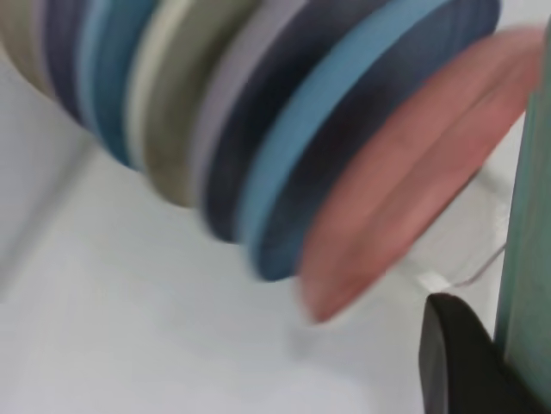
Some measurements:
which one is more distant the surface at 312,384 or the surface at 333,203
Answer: surface at 312,384
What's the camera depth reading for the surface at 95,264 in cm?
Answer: 45.0
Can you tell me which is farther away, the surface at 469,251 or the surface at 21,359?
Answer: surface at 21,359
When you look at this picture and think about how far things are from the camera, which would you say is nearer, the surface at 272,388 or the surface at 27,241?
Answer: surface at 272,388
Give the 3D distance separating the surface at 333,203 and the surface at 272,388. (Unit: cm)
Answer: 25.1
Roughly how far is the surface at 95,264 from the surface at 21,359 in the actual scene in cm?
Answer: 10.5
